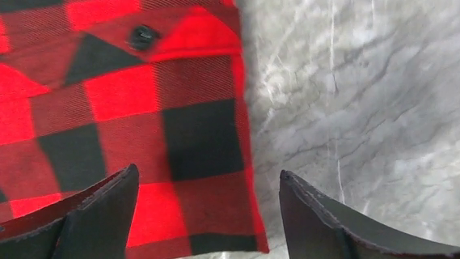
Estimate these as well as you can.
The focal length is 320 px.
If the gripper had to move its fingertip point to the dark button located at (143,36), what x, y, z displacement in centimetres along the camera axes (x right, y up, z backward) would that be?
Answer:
[-3.1, 6.7, -0.4]
